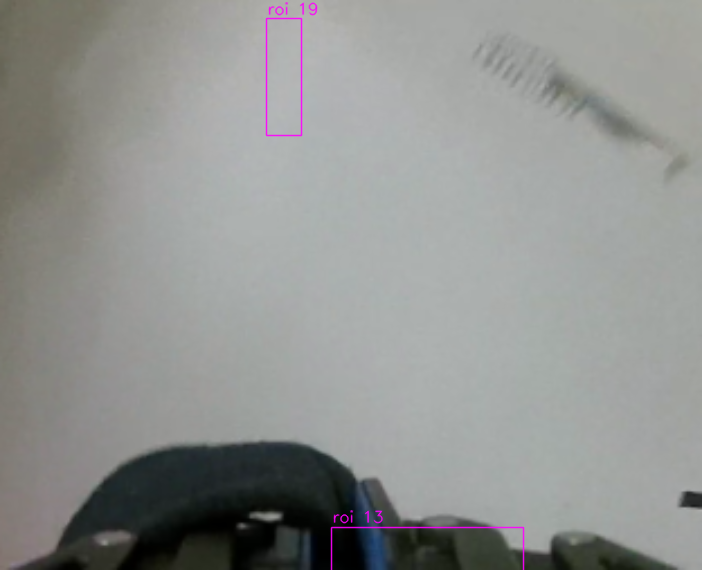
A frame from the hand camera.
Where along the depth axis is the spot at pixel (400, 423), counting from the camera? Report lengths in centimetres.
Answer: 57
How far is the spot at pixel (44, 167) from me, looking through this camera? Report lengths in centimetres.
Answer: 56
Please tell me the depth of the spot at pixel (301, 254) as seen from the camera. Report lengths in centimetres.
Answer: 57
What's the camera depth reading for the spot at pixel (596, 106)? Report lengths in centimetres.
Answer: 59
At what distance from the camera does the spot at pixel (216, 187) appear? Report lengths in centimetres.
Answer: 57
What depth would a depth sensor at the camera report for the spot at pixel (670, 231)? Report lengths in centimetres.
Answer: 59
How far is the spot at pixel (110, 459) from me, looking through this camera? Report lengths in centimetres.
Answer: 55
